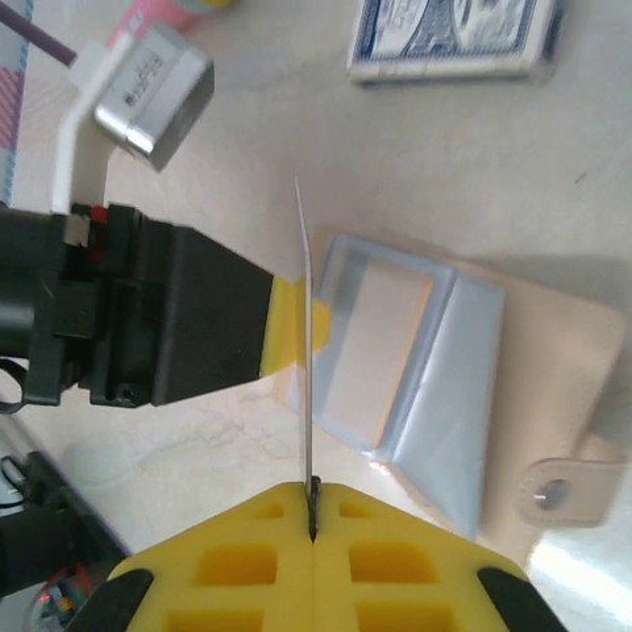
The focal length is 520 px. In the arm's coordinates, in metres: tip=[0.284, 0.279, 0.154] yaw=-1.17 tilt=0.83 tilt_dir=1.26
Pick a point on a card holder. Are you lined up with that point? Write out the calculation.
Card holder: pixel (469, 382)
Where the gripper would land if lowered vertically: (537, 419)
Error right in the picture ≈ -0.027 m
Error up in the picture ≈ 0.013 m
Picture right, in the arm's axes = (cos(yaw), sin(yaw)) = (cos(-1.17), sin(-1.17)) = (0.390, -0.921)
Picture up, in the arm's axes = (-sin(yaw), cos(yaw)) = (0.921, 0.390)
Move = error right × picture right + error up × picture up = -0.027 × (0.390, -0.921) + 0.013 × (0.921, 0.390) = (0.001, 0.030) m
New position = tip + move = (0.284, 0.279) + (0.001, 0.030) = (0.285, 0.309) m
Length of the move = √(0.001² + 0.030²) = 0.030 m
Lined up (within 0.02 m)? 0.030 ≥ 0.02, so no
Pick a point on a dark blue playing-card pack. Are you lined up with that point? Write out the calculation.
Dark blue playing-card pack: pixel (456, 33)
Where the gripper would land if lowered vertically: (537, 419)
Error right in the picture ≈ -0.023 m
Error up in the picture ≈ 0.154 m
Picture right, in the arm's axes = (cos(yaw), sin(yaw)) = (cos(-1.17), sin(-1.17)) = (0.390, -0.921)
Picture up, in the arm's axes = (-sin(yaw), cos(yaw)) = (0.921, 0.390)
Move = error right × picture right + error up × picture up = -0.023 × (0.390, -0.921) + 0.154 × (0.921, 0.390) = (0.133, 0.081) m
New position = tip + move = (0.284, 0.279) + (0.133, 0.081) = (0.417, 0.360) m
Length of the move = √(0.133² + 0.081²) = 0.156 m
Lined up (within 0.02 m)? 0.156 ≥ 0.02, so no
